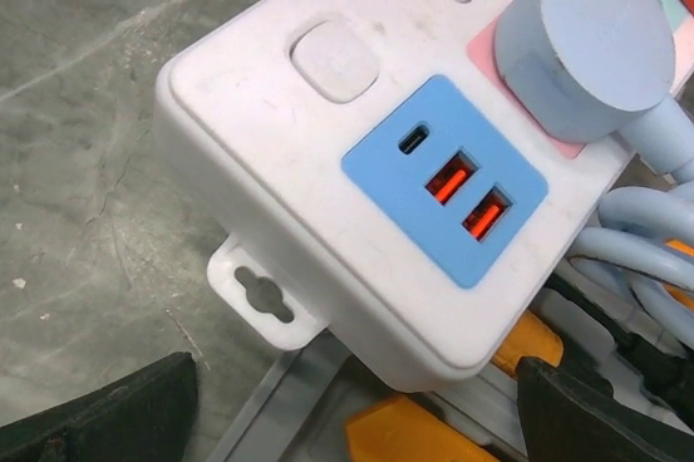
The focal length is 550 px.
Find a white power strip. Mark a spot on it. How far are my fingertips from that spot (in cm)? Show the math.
Where the fingertips would meet: pixel (354, 367), depth ~ 14.9 cm
White power strip: pixel (336, 101), depth ~ 10.1 cm
Ahead = object depth - fingertip depth = 10.1 - 14.9 = -4.8 cm
Right of the fingertips ~ -0.1 cm
Down from the fingertips ~ -5.5 cm
Distance = sqrt(ahead**2 + right**2 + down**2) = sqrt((-4.8)**2 + (-0.1)**2 + (-5.5)**2) = 7.3 cm
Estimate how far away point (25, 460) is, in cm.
7.8
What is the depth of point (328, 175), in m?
0.10
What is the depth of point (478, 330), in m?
0.10
